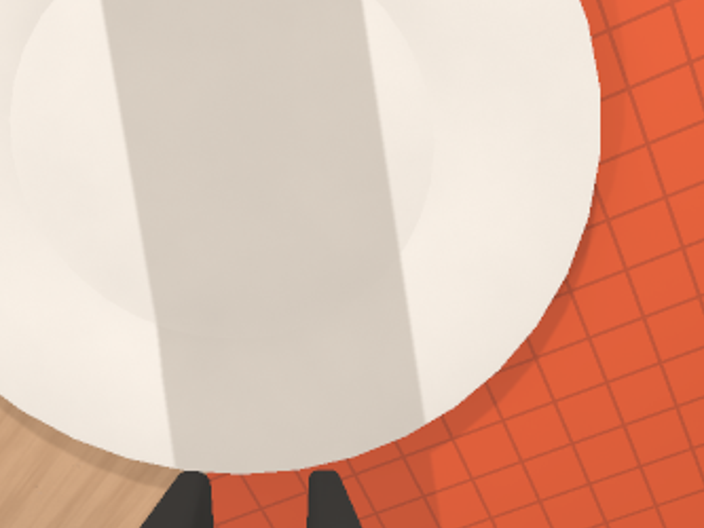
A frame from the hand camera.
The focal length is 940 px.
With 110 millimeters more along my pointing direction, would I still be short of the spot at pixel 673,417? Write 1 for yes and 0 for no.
1
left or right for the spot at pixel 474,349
My answer: right.
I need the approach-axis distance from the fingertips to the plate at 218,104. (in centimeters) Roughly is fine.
21 centimeters ahead.
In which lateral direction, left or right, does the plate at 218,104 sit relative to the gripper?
Looks like left.
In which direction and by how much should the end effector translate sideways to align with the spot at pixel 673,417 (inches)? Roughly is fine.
That's 5 inches to the right.
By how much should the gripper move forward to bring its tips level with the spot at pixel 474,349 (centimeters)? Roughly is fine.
20 centimeters along the approach axis.
